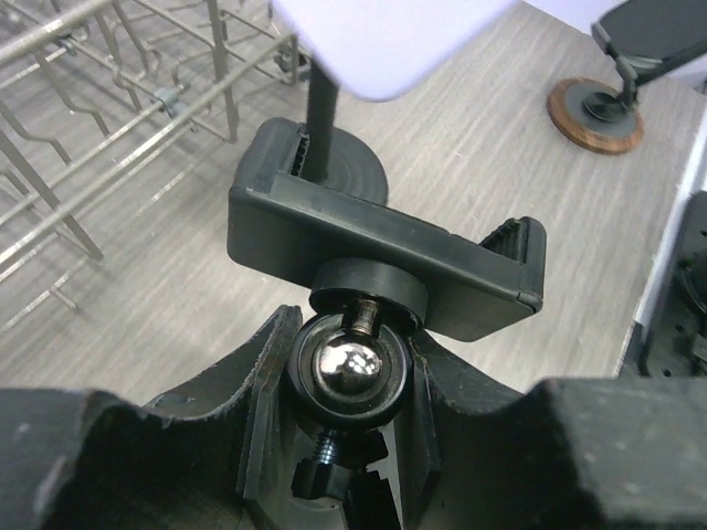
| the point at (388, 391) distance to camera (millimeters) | 91 |
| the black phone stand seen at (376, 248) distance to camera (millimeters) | 88 |
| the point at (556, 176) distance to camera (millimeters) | 368 |
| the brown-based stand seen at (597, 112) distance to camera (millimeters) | 394 |
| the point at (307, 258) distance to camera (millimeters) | 97 |
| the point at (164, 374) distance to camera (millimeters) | 249 |
